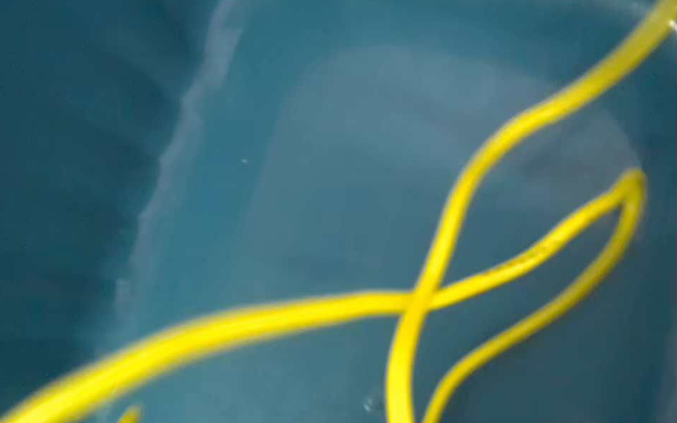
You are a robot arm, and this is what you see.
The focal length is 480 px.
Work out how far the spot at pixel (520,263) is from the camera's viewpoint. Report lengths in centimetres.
Approx. 11.1cm.
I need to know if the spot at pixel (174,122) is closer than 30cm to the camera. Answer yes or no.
Yes.
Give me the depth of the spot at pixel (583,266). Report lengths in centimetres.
Approx. 10.8cm.
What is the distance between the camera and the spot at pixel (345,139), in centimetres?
Approx. 12.5cm.
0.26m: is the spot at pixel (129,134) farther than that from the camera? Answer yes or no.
No.
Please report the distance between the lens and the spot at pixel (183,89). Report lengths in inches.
Approx. 5.1in.
